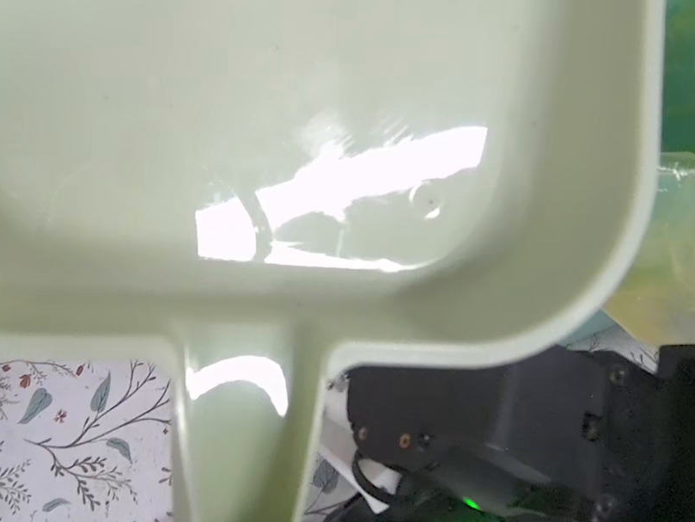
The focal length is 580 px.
Prompt: I need to know which of the spot at (679, 402) and the spot at (300, 87) is farther from the camera.
Response: That would be the spot at (679, 402).

Prompt: I need to know which of the spot at (607, 518) and the spot at (419, 39) is farther from the camera.
Response: That would be the spot at (607, 518).

Prompt: i need the depth for the spot at (245, 99)
Response: The camera is 0.090 metres from the spot at (245, 99).

Prompt: the depth at the spot at (145, 76)?
Response: Somewhere near 0.085 metres.

Prompt: please estimate depth for the spot at (249, 184)
Response: Maybe 0.091 metres.

Prompt: What is the distance between the spot at (607, 518) and the spot at (300, 87), measured point to point?
Response: Roughly 0.152 metres.

Prompt: How far would I have to move to get from the spot at (679, 402) to the spot at (249, 184) in a straight line?
Response: Close to 0.171 metres.

